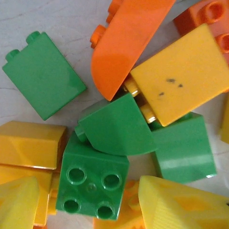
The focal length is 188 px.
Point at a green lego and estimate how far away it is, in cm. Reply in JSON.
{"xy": [92, 192], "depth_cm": 8.7}
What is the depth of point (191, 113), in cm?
11.0
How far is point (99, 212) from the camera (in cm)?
8.8
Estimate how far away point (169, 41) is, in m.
0.111
